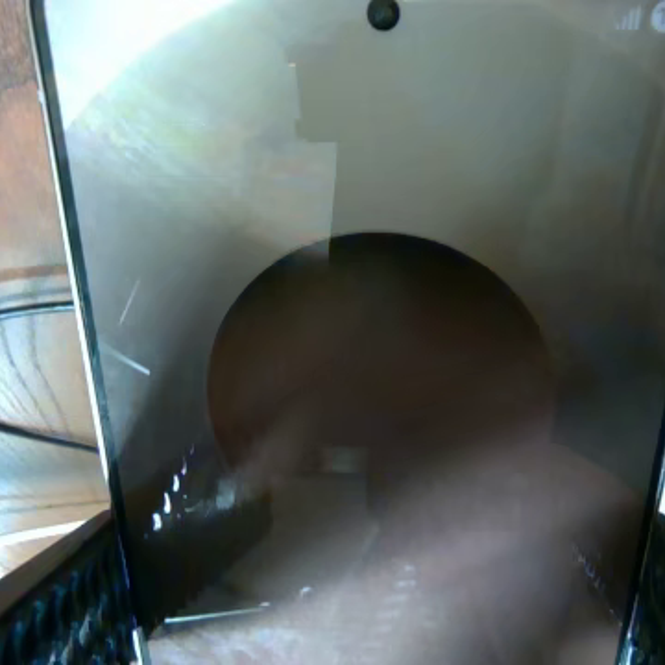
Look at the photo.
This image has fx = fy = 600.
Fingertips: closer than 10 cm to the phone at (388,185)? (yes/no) yes
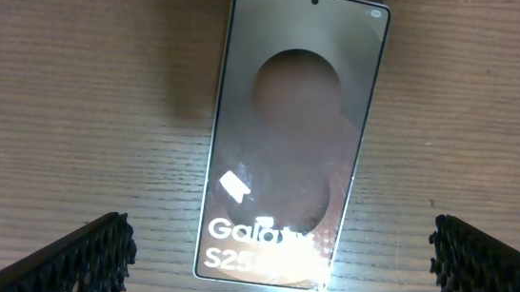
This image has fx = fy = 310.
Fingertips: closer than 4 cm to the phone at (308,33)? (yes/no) no
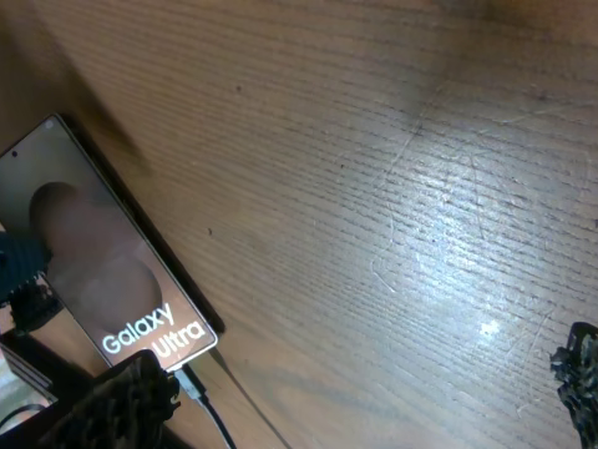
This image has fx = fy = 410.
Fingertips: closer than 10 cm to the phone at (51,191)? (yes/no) no
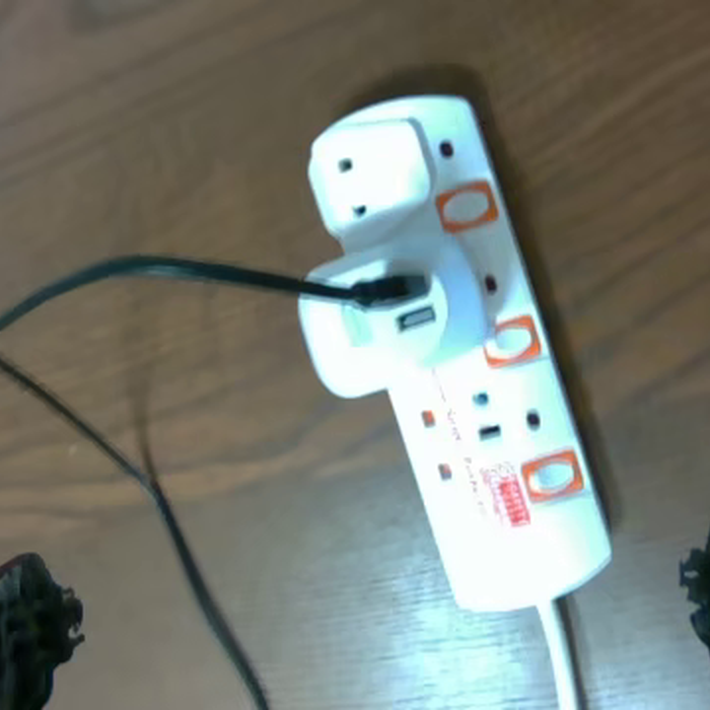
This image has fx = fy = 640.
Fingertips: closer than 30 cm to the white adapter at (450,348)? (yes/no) yes
